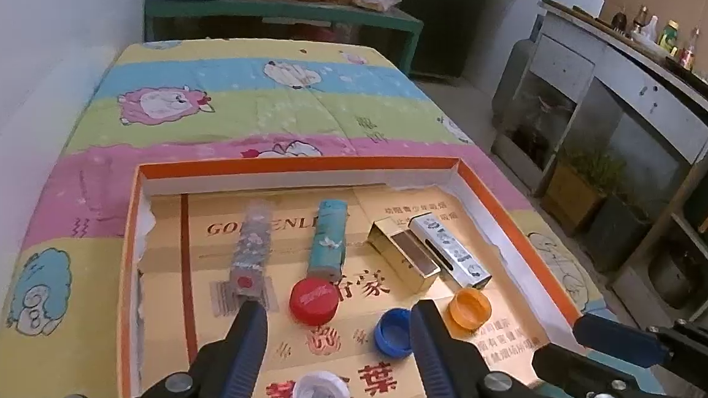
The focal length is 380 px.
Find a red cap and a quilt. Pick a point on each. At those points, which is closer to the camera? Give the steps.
Red cap: pixel (314, 301), depth ≈ 22.1 cm
Quilt: pixel (222, 78), depth ≈ 48.1 cm
Comparison: 22.1 < 48.1
Closer: red cap
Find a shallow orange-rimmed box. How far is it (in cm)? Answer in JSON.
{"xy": [520, 241], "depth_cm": 29.2}
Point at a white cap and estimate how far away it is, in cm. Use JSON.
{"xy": [321, 397], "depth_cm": 18.6}
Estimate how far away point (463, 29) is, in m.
2.038
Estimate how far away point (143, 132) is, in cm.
35.1
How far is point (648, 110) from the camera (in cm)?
85.9
